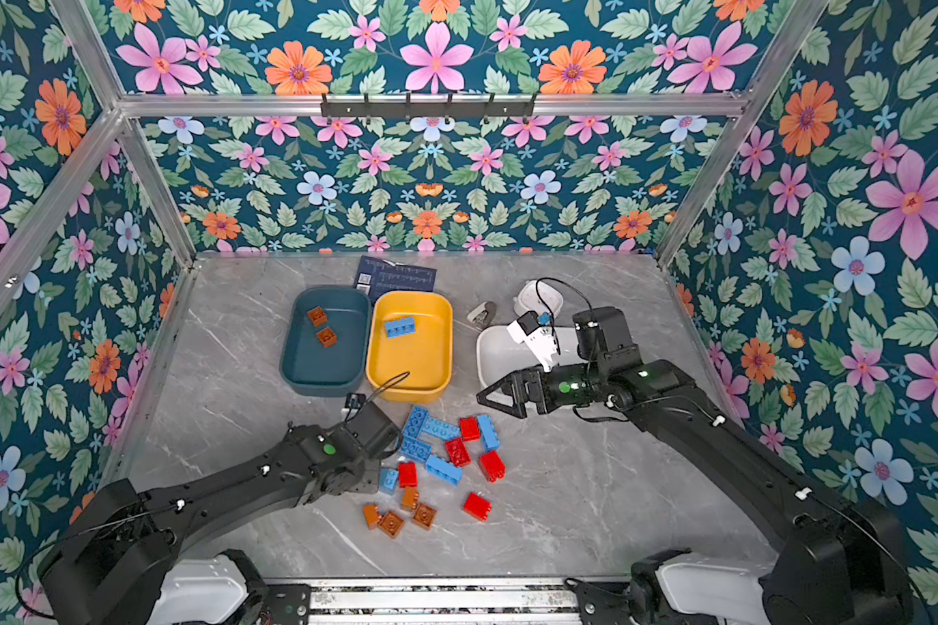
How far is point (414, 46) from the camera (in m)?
0.871
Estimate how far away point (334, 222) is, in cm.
118.9
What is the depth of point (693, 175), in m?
1.085
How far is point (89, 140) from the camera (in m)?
0.865
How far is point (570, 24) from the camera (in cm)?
84.6
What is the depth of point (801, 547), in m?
0.408
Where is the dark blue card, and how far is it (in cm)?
(376, 275), 116.6 cm
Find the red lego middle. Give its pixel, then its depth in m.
(459, 454), 0.899 m
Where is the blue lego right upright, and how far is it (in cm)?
(489, 434), 90.3 cm
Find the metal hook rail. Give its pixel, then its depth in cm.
(333, 105), 93.0 cm
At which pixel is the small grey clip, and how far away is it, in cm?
(482, 314), 107.8 cm
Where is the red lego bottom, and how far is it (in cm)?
(475, 504), 84.7 cm
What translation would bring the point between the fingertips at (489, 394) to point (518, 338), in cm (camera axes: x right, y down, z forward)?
3.5, -9.0, -4.0
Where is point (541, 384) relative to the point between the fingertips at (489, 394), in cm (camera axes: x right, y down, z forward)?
5.4, -3.0, -9.3
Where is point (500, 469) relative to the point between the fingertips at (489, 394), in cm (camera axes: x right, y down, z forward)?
3.4, 14.9, 9.3
